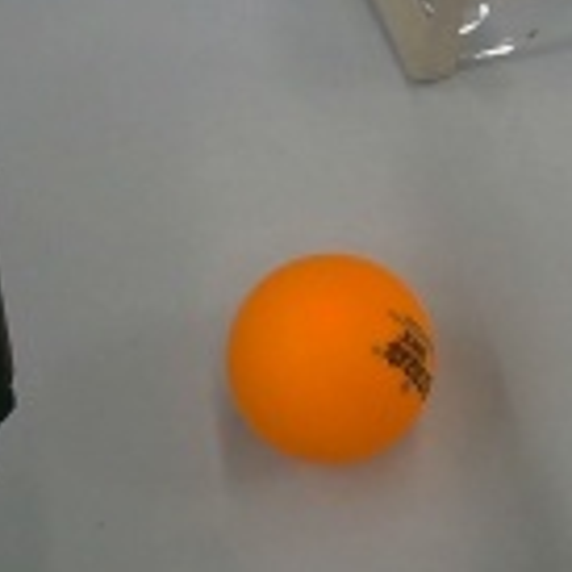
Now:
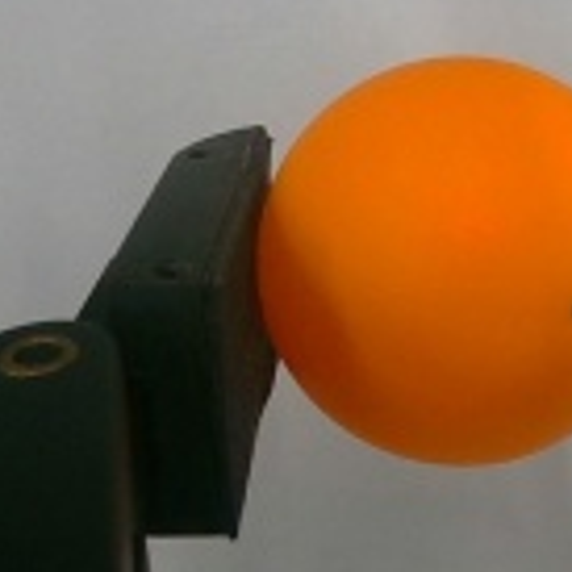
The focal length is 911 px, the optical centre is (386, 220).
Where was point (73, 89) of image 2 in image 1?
[88, 232]
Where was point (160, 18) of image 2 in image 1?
[165, 178]
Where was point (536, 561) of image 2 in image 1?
out of view
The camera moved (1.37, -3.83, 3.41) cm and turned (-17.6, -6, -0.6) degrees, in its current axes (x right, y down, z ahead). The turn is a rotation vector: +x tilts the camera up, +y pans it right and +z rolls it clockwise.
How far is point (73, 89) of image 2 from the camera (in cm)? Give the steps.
Match in image 1: (88, 232)
Lens distortion: small
With the camera's turn undone = (88, 232) rotated by (17.6, 6, 0.6) degrees = (182, -55)
Shift in y = -55 - 89 = -144 px
Pixels from centre = -55 - 220 = -275 px
Depth = (focal length · move down - pixels from centre · move ahead) / shift = (911 · (-3.83) - (-275) · 3.41) / (-144) = (-3489.13 - (-937.75)) / (-144) = -2551.38 / (-144) = 17.7 cm
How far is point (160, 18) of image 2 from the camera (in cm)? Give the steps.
Match in image 1: (165, 178)
Lens distortion: small
With the camera's turn undone = (165, 178) rotated by (17.6, 6, 0.6) degrees = (256, -114)
Shift in y = -114 - 18 = -132 px
Pixels from centre = -114 - 220 = -334 px
Depth = (focal length · move down - pixels from centre · move ahead) / shift = (911 · (-3.83) - (-334) · 3.41) / (-132) = (-3489.13 - (-1138.94)) / (-132) = -2350.19 / (-132) = 17.8 cm
